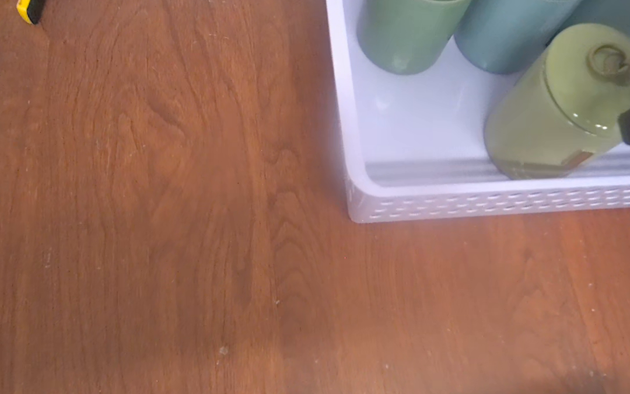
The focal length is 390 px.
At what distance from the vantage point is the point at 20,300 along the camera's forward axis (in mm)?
259

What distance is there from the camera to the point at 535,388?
269mm

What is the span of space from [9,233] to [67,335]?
7.8 centimetres

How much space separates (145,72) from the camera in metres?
0.320

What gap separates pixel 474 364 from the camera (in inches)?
10.66

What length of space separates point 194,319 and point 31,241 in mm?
120

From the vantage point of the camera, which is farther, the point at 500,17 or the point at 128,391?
the point at 500,17

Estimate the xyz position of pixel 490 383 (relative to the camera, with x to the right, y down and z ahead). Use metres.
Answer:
(0.124, 0.123, 0.267)

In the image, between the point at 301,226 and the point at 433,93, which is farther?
the point at 433,93

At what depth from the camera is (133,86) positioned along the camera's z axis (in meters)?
0.315

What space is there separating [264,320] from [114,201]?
13.3 centimetres

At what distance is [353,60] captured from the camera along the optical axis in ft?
1.121

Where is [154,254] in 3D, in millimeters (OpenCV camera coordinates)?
(-110, 38, 275)

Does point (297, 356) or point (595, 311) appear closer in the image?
point (297, 356)

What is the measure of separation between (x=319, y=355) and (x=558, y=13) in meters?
0.291

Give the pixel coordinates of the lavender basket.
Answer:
(507,202)

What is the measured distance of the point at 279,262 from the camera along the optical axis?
281 millimetres

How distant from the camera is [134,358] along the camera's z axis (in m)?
0.254
